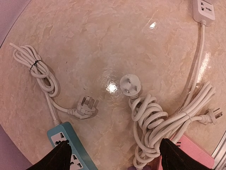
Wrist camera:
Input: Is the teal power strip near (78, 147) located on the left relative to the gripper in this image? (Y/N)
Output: Y
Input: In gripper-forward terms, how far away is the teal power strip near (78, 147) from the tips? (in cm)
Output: ~8.0 centimeters
